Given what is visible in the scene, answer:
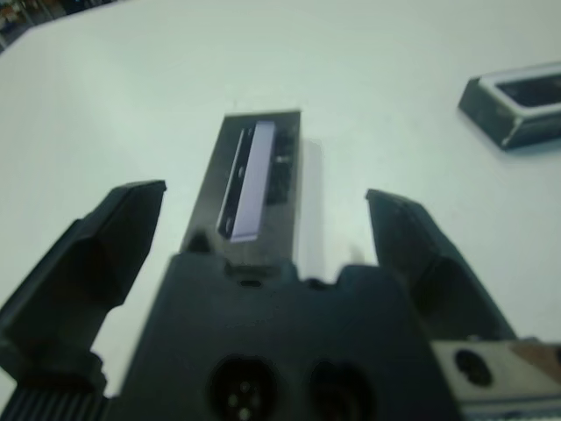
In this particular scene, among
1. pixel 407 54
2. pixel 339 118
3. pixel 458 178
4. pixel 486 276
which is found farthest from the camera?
pixel 407 54

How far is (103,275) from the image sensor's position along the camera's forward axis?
76mm

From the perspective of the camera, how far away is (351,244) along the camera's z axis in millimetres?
132

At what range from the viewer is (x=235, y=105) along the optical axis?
8.92 inches

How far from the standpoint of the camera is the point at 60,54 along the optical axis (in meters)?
0.397

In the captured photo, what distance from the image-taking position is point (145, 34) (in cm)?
37.8

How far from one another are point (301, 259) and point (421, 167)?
0.302ft

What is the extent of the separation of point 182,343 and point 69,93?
1.241ft

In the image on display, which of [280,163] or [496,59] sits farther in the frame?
[496,59]

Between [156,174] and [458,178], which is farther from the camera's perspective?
[156,174]

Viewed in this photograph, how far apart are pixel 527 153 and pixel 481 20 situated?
0.188 meters

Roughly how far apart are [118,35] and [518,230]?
53.0cm

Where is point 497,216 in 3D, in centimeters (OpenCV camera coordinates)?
(11.6, 0.2, 12.7)

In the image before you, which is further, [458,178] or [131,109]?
[131,109]

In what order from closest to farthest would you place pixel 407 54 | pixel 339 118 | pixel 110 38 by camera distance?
pixel 339 118
pixel 407 54
pixel 110 38

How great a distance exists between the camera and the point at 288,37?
0.941 ft

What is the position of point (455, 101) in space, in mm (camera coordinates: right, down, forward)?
(134, -78, 181)

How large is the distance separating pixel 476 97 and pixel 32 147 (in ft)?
1.211

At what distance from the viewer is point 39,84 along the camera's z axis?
0.343m

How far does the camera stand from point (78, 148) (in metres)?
0.231

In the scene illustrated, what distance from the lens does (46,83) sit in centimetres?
33.8

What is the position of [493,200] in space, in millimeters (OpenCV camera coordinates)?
(118, -6, 132)

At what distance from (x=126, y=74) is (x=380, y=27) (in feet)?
0.943
